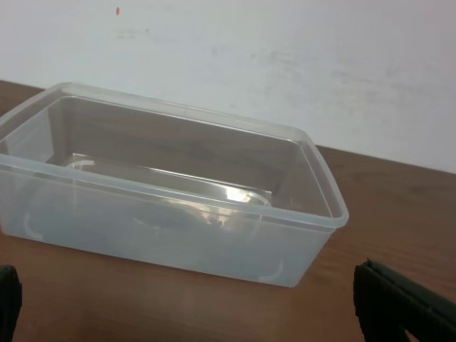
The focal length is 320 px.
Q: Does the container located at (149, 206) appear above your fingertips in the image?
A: Yes.
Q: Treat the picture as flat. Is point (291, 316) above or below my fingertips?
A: Below.
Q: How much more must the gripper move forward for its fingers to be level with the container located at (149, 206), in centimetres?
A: 14.7 centimetres.
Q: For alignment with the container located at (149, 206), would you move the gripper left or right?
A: Left.
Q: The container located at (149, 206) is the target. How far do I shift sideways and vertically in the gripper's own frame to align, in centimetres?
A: Left: 3.9 centimetres, down: 6.9 centimetres.
